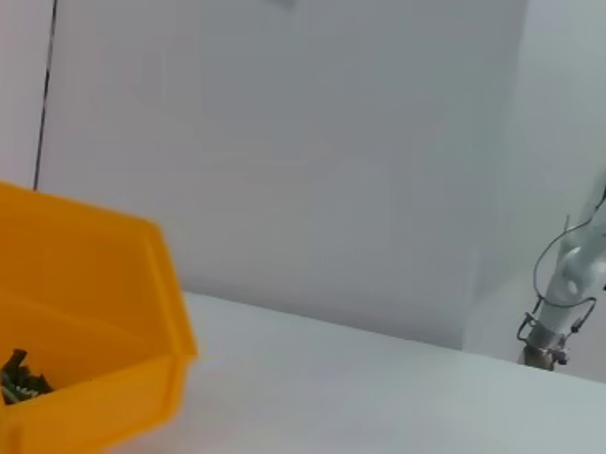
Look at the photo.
Query: In terms of distance to the camera, which is greater: point column 374, row 425 or point column 600, row 151?
Result: point column 600, row 151
Query: Tell me the distance between the camera and point column 603, row 81.
Result: 2.18 metres
Query: Who's closer to the camera, point column 383, row 131 or point column 603, row 85?
Result: point column 383, row 131
Query: Which of these is closer to the viewer: point column 595, row 108 or point column 32, row 139?
Result: point column 32, row 139
Query: How far would I have to move to get from point column 603, row 85 to point column 374, row 425 in a straight line?
Result: 1.74 metres
